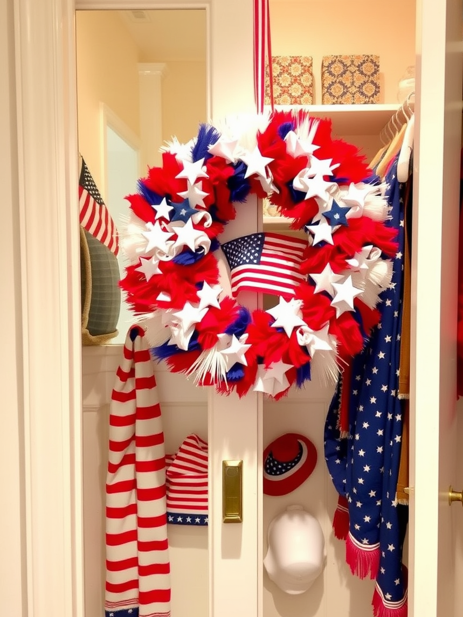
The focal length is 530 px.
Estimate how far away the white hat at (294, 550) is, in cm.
144.4
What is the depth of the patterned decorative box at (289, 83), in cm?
192.6
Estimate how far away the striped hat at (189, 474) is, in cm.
122.5
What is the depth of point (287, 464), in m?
1.55
